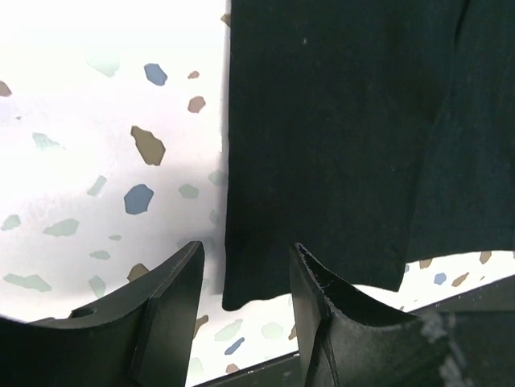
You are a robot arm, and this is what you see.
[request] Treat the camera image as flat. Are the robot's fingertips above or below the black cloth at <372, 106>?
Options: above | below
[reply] below
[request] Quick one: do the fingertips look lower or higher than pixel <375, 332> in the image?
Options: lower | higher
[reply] higher
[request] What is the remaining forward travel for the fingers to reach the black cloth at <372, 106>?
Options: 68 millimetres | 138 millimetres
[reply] 68 millimetres
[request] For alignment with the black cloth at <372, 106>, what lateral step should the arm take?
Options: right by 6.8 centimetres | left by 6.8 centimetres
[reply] right by 6.8 centimetres
